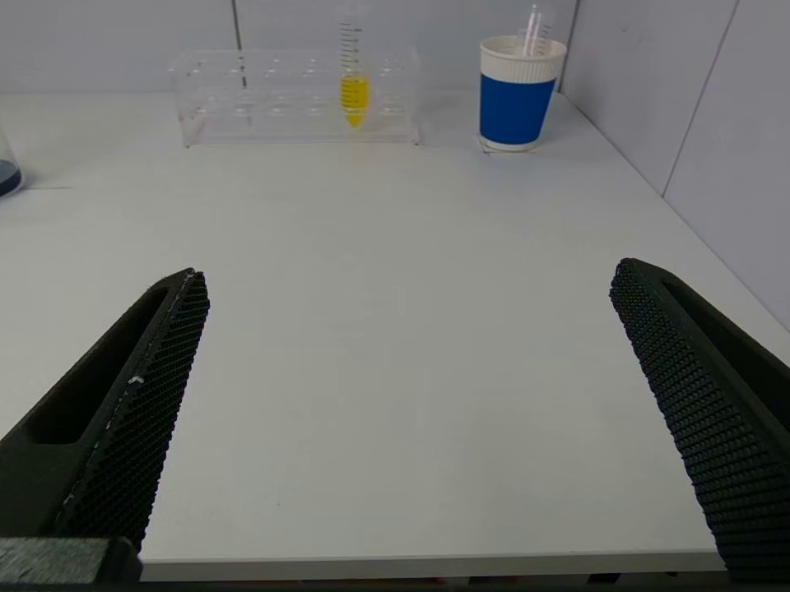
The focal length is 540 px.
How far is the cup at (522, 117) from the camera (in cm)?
49.5
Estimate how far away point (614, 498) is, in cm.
23.1
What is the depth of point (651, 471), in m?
0.241
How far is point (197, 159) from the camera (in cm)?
50.9
